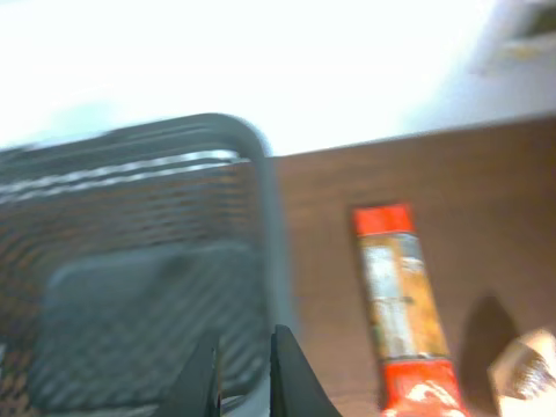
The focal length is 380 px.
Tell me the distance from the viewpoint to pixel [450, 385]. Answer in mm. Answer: 486
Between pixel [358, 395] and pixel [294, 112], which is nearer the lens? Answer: pixel [358, 395]
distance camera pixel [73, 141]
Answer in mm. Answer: 411
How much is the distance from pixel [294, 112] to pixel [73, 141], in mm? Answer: 342
